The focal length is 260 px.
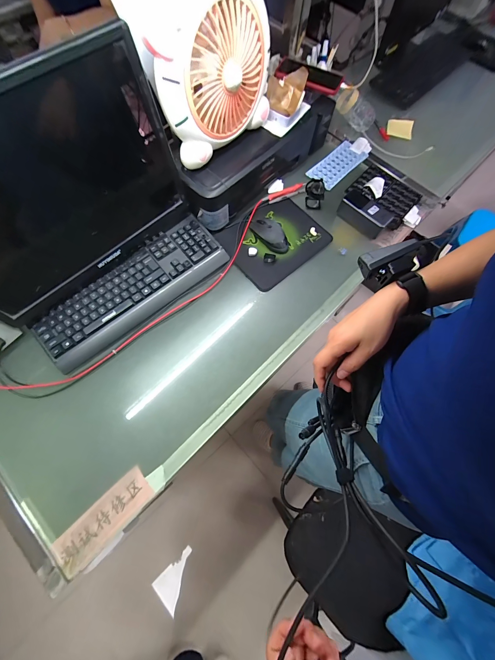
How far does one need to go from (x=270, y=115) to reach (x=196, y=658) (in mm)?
1633

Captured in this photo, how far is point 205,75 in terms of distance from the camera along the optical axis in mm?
450

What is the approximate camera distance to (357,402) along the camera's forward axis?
1.227 ft

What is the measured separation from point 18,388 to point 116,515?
0.31 metres

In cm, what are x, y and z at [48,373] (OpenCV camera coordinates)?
(-43.7, 9.4, 57.2)

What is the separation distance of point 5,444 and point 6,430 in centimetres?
2.6

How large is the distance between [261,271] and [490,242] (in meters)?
0.41

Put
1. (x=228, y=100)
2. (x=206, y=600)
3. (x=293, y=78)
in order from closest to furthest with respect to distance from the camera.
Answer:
(x=228, y=100), (x=293, y=78), (x=206, y=600)

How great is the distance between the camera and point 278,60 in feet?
2.44

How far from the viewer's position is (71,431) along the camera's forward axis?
1.699 ft

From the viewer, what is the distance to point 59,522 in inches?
18.48

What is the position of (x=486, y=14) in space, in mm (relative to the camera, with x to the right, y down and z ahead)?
(1017, -1345, 1101)

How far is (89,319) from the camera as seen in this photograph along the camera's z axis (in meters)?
0.55

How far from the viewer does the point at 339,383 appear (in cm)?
36.9

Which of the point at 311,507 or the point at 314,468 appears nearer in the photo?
the point at 314,468

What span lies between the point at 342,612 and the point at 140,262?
1007 millimetres

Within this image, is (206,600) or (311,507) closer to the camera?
(311,507)

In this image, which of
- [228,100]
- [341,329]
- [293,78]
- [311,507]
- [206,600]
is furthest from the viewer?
[206,600]

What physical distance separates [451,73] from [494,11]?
52.6 centimetres

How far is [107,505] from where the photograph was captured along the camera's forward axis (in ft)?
1.56

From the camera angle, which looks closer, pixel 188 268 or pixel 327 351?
pixel 327 351

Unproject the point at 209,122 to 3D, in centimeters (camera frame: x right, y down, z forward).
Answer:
(-7.9, -42.8, 53.5)

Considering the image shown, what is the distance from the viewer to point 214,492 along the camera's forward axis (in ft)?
3.69
